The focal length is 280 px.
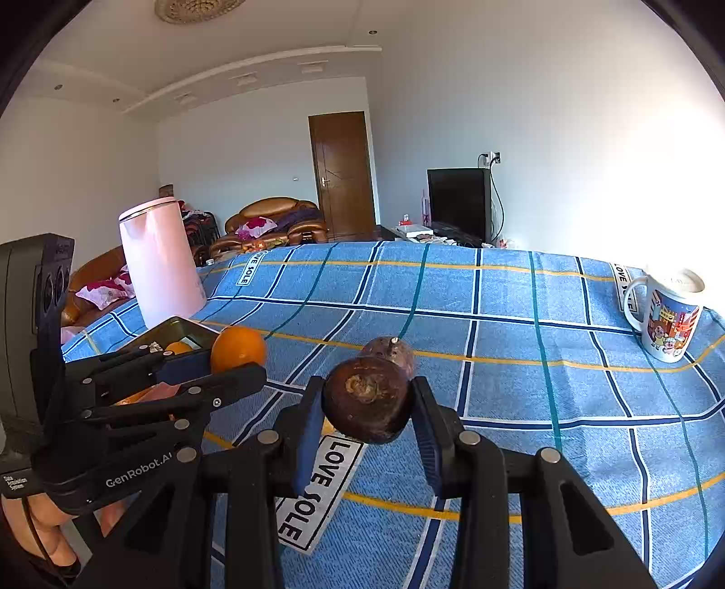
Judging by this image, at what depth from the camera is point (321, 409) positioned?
0.106 m

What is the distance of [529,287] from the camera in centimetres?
31.6

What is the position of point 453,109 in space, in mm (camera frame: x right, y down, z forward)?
(651, -1512, 1601)

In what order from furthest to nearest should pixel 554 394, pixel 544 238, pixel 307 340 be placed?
pixel 544 238 > pixel 307 340 > pixel 554 394

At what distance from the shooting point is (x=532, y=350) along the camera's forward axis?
0.811 ft

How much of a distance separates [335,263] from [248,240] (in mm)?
3152

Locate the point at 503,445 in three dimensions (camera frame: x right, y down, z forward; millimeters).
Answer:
(96, 93, 161)

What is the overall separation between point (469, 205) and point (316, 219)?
7.693 feet

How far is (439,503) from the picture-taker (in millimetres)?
135

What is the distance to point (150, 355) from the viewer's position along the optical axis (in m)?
0.135

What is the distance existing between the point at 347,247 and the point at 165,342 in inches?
12.47

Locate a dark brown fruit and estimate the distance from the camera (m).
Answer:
[368, 399], 0.107 m

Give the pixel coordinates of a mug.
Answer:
(666,320)

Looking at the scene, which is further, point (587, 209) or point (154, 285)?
point (587, 209)

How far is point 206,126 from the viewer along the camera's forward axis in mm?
3109

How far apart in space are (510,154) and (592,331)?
1442 millimetres

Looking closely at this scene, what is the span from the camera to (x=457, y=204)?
5.457ft

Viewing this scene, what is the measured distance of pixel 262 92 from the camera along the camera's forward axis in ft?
10.211

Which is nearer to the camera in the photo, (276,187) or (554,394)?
(554,394)
